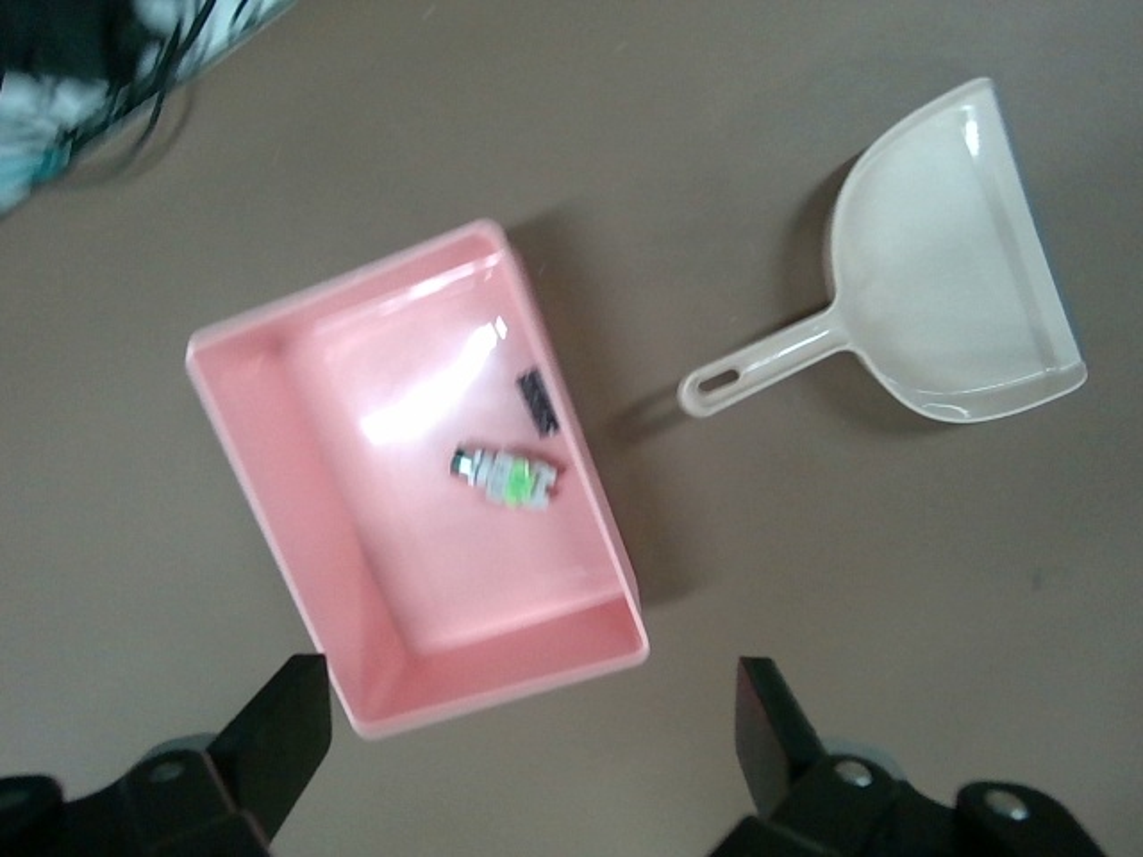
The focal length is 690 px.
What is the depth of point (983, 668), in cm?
57.6
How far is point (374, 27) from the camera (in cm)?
52.5
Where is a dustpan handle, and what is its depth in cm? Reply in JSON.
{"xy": [724, 382], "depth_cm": 55.1}
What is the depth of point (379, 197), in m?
0.550
